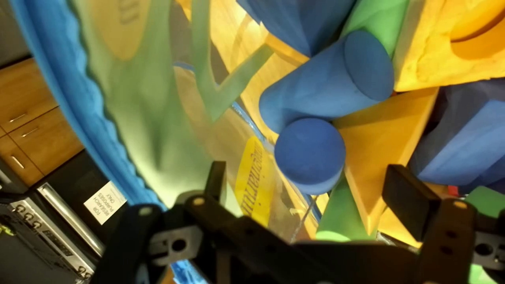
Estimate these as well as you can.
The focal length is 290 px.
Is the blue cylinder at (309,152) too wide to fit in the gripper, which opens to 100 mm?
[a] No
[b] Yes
[a] No
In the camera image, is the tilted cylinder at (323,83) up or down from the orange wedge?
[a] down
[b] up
[b] up
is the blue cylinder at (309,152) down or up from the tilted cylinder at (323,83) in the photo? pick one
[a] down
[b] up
[a] down
